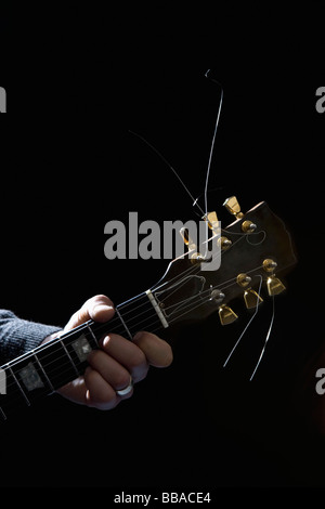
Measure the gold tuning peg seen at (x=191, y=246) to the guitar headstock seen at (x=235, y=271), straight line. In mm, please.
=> roughly 51 mm
